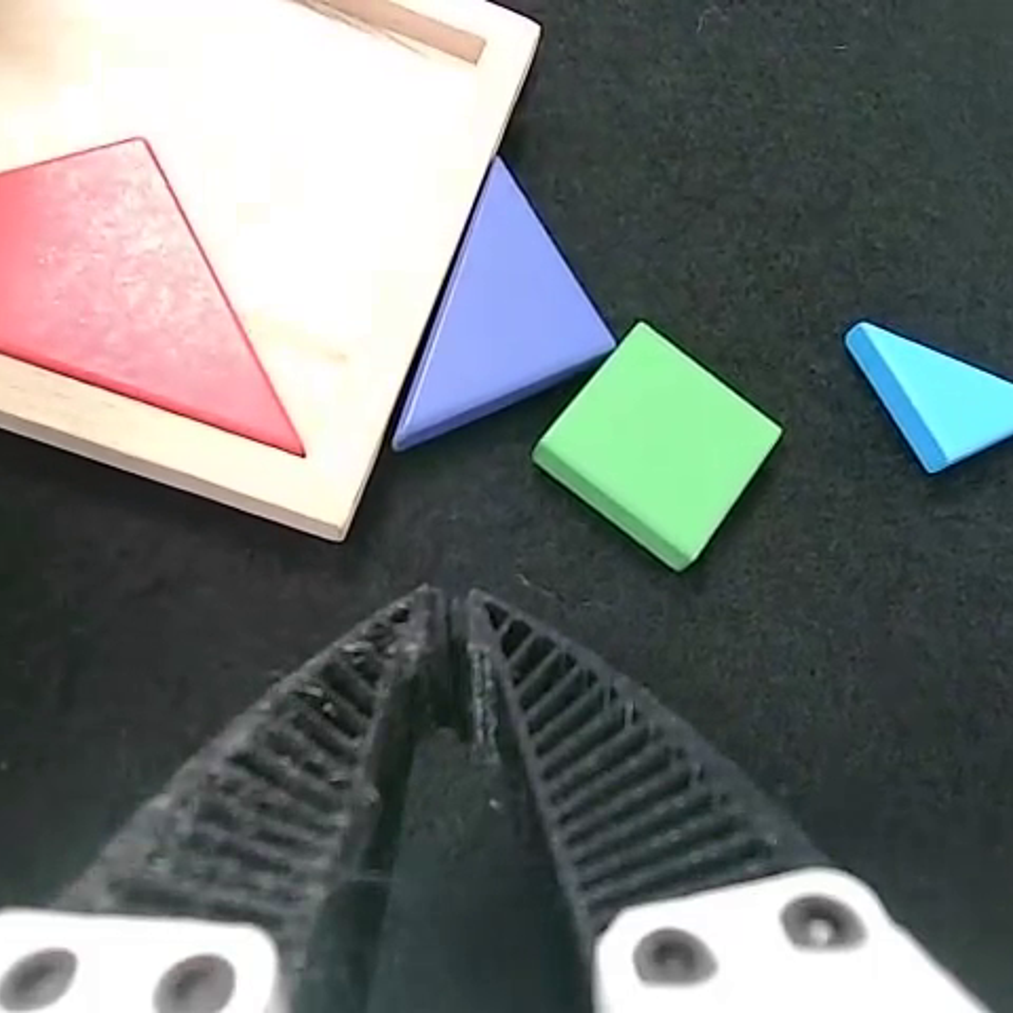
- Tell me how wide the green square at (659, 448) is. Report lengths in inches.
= 1.4
